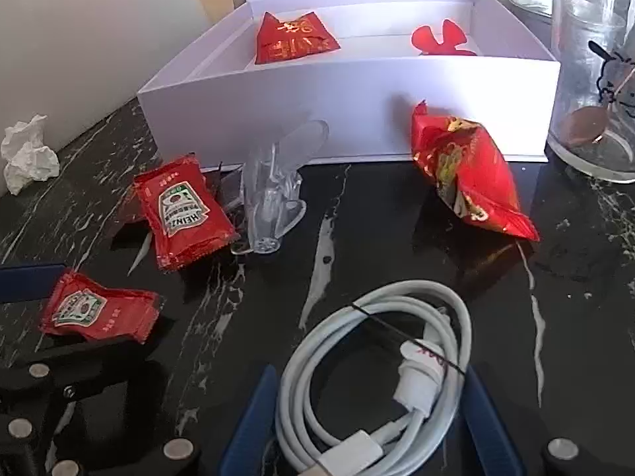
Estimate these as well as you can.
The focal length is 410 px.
Tell me the distance from the viewpoint to the copper spoon seen at (585, 125). Answer in m. A rough figure will do.
0.18 m
Tell me the distance from the viewpoint to the red pouch seen at (192, 226). Answer in m. A rough figure will do.
0.16 m
Tell me the distance from the viewpoint to the red snack packet seen at (493, 203). Answer in m. A rough figure will do.
0.15 m
What would the red snack packet seen at (493, 203) measure tip to tip, in m? A rough figure will do.
0.07 m
